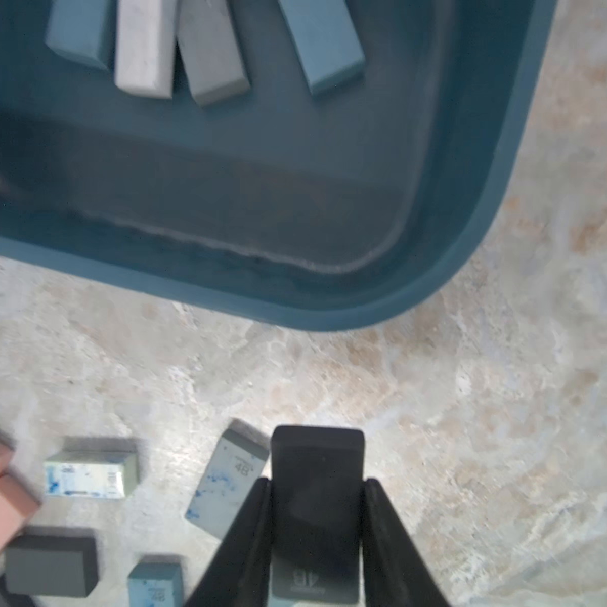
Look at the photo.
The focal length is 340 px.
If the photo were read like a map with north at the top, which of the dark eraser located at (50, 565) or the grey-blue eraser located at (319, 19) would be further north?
the grey-blue eraser

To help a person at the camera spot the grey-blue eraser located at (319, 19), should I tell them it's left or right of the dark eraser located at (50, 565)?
right

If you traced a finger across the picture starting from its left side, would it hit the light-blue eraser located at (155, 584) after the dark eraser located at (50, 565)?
yes

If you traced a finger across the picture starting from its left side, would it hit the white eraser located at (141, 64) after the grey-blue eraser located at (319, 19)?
no

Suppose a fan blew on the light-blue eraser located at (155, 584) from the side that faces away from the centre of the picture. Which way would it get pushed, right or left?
right

